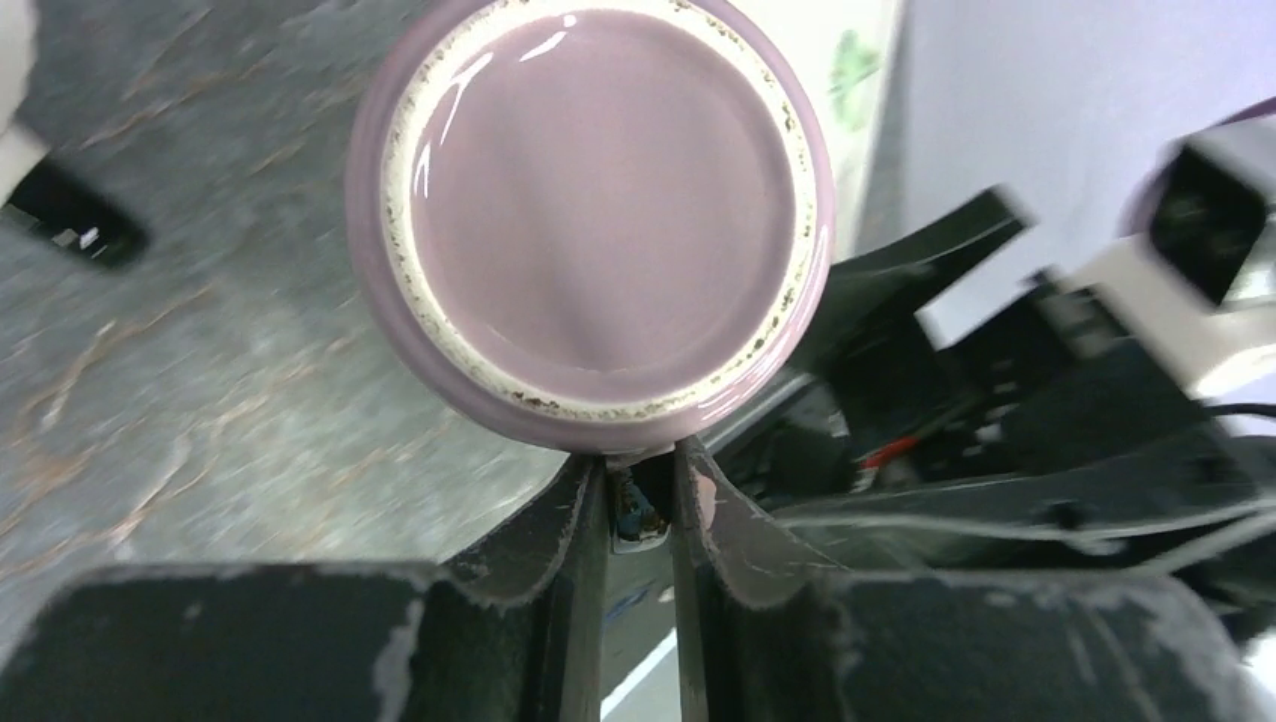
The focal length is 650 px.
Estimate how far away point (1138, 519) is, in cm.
15.6
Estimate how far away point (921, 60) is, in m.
0.58
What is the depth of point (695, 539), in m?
0.09
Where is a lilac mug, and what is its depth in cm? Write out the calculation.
Position in the image: (592, 176)
Edges: (348, 226), (832, 226)
Size in pixels = 832 - 348 = 484 px
True size: about 7.5 cm
Depth = focal length * true size / size in pixels = 650 * 7.5 / 484 = 10.1 cm
